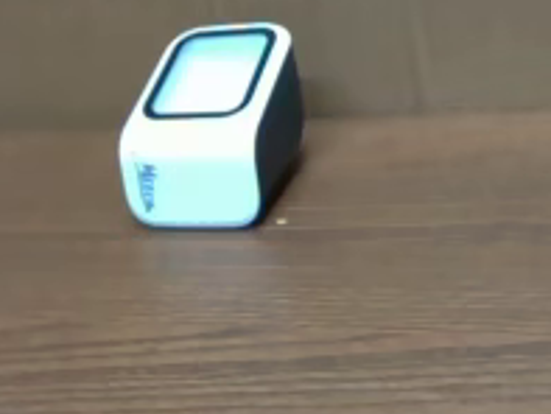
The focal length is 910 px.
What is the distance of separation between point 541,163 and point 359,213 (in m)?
0.117

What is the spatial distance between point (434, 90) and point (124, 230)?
235 mm

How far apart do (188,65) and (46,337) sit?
0.634 feet

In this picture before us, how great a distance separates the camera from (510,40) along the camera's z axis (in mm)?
596

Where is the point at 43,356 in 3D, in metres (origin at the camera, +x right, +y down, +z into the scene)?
(-0.113, 0.074, 0.470)

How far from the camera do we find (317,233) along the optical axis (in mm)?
525

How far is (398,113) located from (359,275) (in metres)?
0.210

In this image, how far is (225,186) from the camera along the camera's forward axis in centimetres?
53.4

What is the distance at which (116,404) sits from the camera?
0.425 metres

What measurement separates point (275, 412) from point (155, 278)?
0.148 metres

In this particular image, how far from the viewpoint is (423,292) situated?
1.472 ft

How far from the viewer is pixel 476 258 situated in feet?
1.531

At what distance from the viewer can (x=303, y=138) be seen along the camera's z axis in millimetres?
649

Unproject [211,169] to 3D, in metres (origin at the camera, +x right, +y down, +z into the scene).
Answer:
(-0.035, -0.023, 0.532)

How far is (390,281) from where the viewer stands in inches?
18.31

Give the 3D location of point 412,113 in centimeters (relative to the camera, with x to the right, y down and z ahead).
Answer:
(10.1, -6.8, 64.8)

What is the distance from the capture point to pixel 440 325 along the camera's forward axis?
42.3 centimetres
